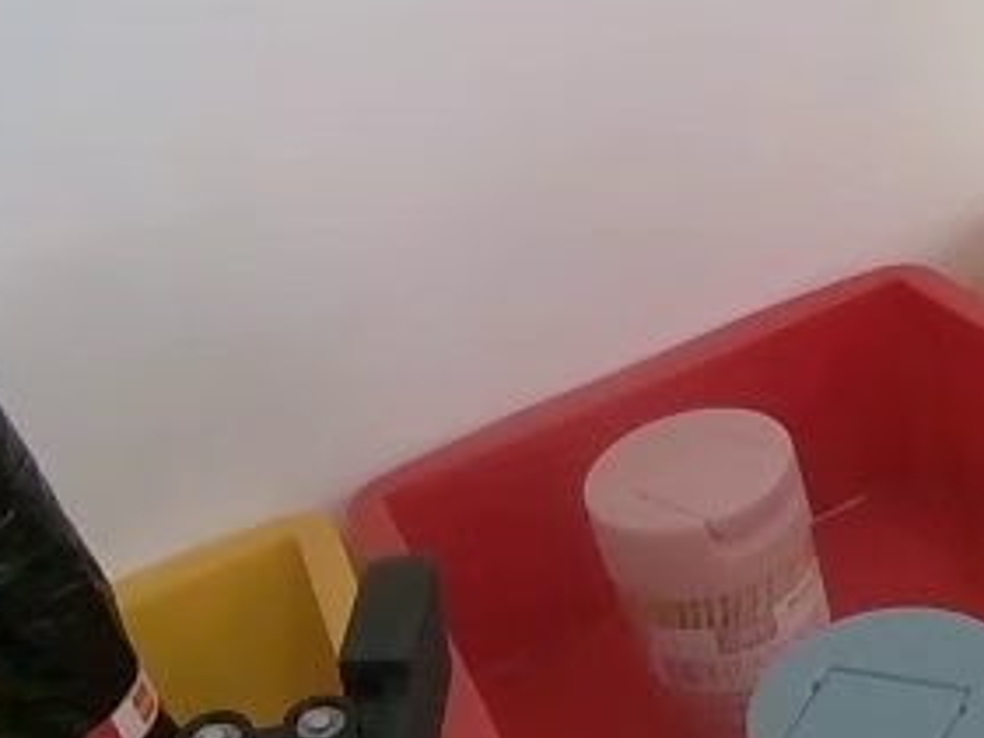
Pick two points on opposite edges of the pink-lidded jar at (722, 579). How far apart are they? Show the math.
Physical size ≈ 4.7 cm
Opposite edges: (624, 610), (814, 551)
Size in pixels = √((814 − 624)² + (610 − 551)²) = 199 px
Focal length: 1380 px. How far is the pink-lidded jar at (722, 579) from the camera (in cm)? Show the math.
Distance from the camera = focal length × physical size / size in pixels = 1380 × 4.7 / 199 = 32.6 cm
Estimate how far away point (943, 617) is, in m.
0.256
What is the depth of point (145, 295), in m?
0.330
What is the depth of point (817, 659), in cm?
25.5
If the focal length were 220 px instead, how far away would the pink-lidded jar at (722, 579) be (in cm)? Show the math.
Distance from the camera = focal length × physical size / size in pixels = 220 × 4.7 / 199 = 5.2 cm
